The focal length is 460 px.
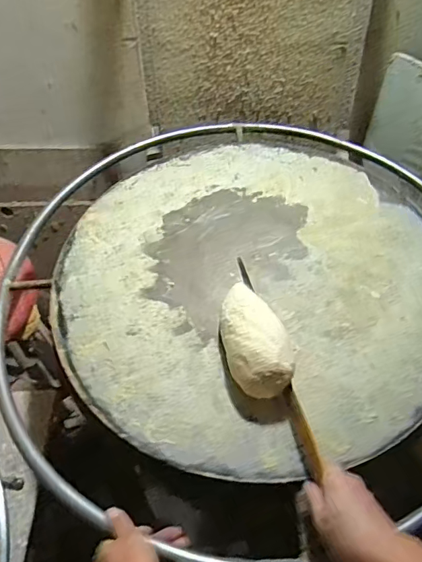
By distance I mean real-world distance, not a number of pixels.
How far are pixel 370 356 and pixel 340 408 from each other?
0.094 m

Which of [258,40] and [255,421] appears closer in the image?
[255,421]

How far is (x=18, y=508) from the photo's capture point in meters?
0.740

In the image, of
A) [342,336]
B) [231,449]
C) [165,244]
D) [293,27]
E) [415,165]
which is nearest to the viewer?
[231,449]

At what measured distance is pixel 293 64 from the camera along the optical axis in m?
1.012

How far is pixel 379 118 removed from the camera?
3.541 feet

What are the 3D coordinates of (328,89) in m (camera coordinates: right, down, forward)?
(0.273, -0.442, 1.041)

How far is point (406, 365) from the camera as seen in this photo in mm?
631

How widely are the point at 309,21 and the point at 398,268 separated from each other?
573 mm

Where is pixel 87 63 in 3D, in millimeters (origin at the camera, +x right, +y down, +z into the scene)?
(-268, -478, 1028)

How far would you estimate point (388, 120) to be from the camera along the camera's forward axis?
1070 millimetres

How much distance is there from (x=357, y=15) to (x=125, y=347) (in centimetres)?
78.6

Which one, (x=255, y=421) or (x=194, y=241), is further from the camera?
(x=194, y=241)

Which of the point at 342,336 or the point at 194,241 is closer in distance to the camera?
the point at 342,336

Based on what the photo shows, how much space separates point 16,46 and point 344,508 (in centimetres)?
107.9

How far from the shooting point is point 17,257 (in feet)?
2.661

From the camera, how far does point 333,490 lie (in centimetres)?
49.0

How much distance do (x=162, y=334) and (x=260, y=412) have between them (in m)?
0.179

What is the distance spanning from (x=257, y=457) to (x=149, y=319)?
0.251 metres

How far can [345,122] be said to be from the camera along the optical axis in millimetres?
1026

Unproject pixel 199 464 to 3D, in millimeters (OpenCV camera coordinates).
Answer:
(-13, 222, 566)

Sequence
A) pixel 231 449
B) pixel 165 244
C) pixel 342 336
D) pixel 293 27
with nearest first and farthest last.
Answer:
1. pixel 231 449
2. pixel 342 336
3. pixel 165 244
4. pixel 293 27

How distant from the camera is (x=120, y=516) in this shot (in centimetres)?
54.8
